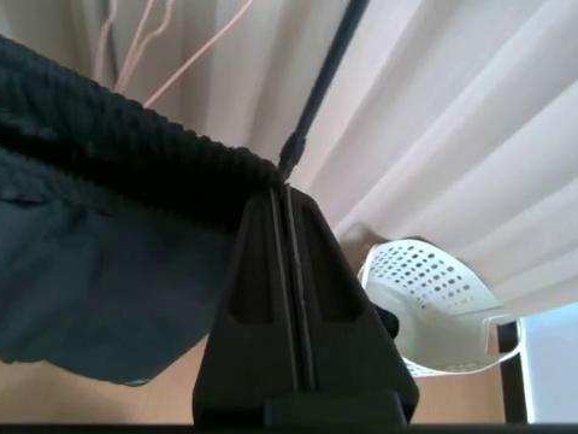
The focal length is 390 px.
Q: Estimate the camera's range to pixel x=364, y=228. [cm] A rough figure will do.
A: 122 cm
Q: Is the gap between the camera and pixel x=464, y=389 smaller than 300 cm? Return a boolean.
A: True
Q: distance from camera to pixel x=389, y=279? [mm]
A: 1404 mm
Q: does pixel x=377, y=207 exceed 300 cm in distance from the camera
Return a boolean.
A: False
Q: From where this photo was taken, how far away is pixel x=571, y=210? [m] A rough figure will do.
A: 0.93 m
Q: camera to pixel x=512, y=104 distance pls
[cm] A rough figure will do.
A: 72 cm
